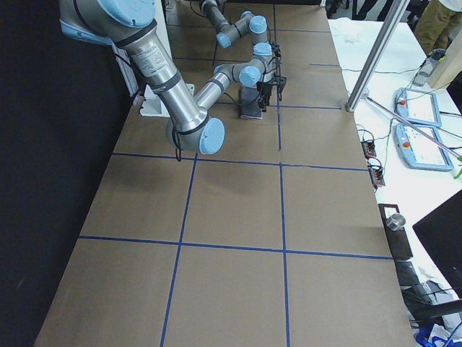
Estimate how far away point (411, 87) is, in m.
1.71
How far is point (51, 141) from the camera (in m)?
0.96
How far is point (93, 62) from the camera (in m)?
1.20
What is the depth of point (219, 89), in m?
1.08
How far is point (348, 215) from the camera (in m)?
1.09
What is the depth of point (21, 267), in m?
0.88
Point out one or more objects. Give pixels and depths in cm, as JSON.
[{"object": "aluminium frame post", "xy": [380, 47], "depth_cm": 113.0}, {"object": "clear water bottle", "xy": [422, 79], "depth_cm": 162.8}, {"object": "silver metal cylinder", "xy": [395, 222], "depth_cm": 109.3}, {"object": "black flat box", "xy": [398, 241], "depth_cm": 106.6}, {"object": "black monitor", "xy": [440, 230], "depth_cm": 87.9}]
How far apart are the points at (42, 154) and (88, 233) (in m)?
0.34
